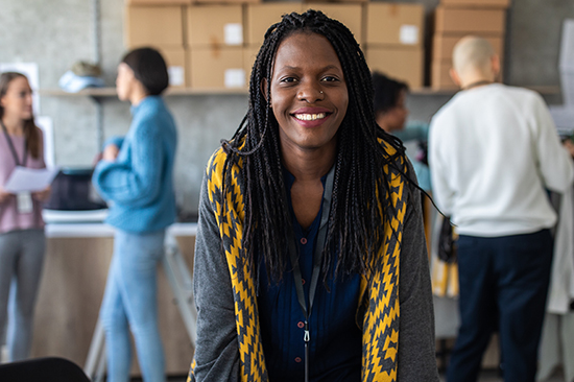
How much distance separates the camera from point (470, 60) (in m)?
2.13

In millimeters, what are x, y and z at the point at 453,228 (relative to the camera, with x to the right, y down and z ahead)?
(781, 174, 2586)

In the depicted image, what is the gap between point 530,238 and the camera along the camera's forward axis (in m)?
1.96

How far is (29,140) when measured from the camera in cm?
272

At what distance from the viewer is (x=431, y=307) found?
1.15 m

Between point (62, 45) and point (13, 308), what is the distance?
1836mm

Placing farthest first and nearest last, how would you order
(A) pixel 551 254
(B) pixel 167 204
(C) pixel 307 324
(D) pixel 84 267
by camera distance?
(D) pixel 84 267 > (B) pixel 167 204 > (A) pixel 551 254 > (C) pixel 307 324

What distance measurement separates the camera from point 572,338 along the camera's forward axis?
2520mm

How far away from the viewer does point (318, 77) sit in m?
1.06

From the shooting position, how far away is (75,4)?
3712mm

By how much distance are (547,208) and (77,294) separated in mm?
2347

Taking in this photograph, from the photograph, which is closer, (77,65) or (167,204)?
(167,204)

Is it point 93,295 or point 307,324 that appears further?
point 93,295

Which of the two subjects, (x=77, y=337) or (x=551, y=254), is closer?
(x=551, y=254)

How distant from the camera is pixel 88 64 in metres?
3.49

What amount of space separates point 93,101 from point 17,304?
5.15ft

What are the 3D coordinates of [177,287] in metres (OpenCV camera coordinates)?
(-0.53, 0.48, 2.76)

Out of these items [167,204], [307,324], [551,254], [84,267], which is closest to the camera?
[307,324]

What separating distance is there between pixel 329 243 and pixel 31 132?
212 cm

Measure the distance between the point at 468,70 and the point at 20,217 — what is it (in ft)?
6.74

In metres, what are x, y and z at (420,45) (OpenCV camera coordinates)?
(0.82, -0.90, 3.45)

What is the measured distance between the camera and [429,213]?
2.77 meters

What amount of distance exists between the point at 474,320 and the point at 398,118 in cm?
93
